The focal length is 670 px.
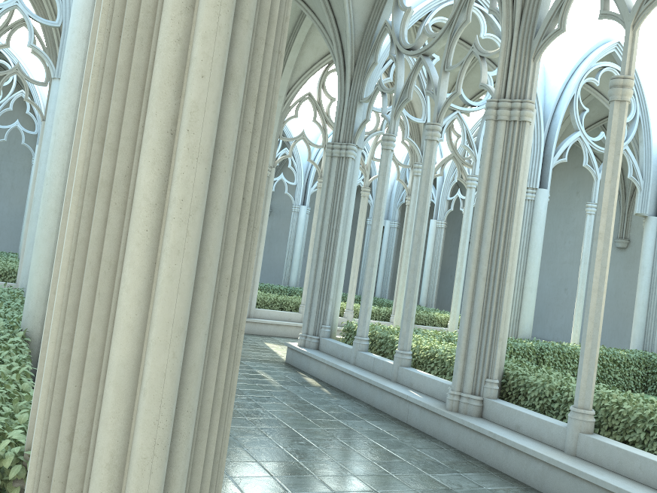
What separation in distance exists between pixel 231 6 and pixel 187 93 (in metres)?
0.34

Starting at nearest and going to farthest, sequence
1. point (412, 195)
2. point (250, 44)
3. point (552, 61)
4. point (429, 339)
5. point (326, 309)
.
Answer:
point (250, 44) < point (429, 339) < point (326, 309) < point (412, 195) < point (552, 61)

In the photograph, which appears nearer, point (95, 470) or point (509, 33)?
point (95, 470)

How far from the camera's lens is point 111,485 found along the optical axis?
7.43ft

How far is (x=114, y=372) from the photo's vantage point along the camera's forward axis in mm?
2284

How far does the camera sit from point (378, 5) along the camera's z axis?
1160 cm

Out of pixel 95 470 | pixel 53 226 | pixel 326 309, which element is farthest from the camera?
pixel 326 309

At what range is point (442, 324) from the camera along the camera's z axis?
19.2m

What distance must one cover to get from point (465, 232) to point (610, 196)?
22.8 ft

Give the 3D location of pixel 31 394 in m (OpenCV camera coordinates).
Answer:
(-1.65, 0.82, 3.76)

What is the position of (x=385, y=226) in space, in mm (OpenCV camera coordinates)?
(2320, -823, 26966)

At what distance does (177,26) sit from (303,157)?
2422cm

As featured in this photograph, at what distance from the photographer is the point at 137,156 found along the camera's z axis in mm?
2338

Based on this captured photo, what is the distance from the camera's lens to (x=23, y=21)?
14160mm

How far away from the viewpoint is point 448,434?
764cm

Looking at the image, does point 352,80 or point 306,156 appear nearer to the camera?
point 352,80

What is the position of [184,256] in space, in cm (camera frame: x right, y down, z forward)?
(-48, 3, 226)

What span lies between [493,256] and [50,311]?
19.3 ft

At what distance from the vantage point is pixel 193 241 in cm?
227

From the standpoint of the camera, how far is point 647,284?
15495 mm

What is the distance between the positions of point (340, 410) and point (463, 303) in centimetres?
221

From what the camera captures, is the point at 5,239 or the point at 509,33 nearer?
the point at 509,33

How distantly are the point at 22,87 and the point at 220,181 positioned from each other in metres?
25.5
